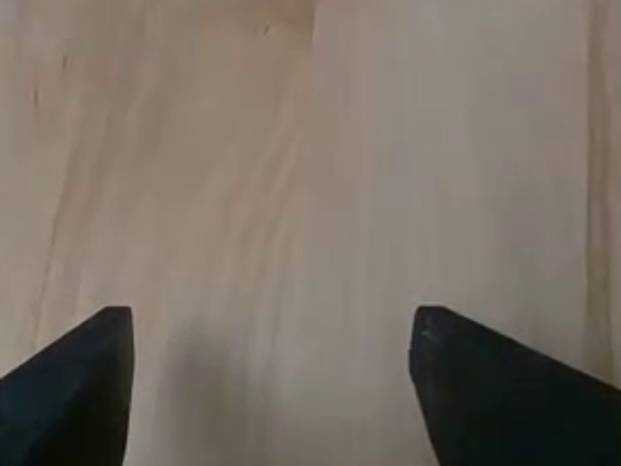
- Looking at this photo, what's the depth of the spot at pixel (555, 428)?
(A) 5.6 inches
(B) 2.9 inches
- B
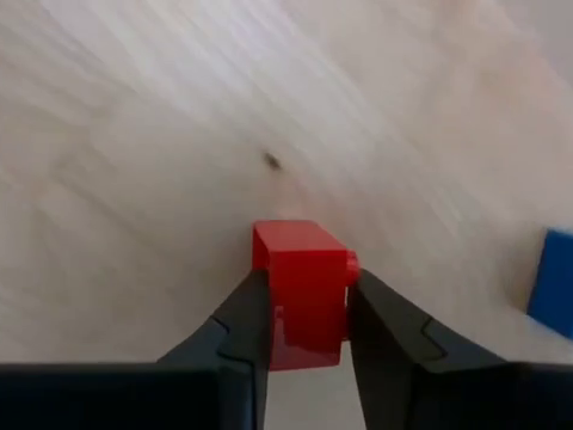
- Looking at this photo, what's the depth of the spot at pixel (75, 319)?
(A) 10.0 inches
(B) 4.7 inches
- B
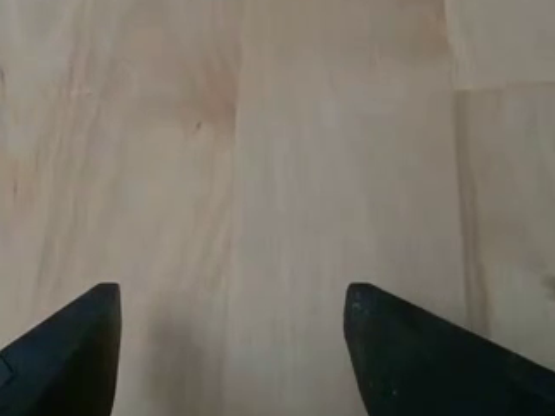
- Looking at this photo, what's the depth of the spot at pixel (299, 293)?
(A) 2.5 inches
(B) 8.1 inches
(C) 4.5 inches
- C
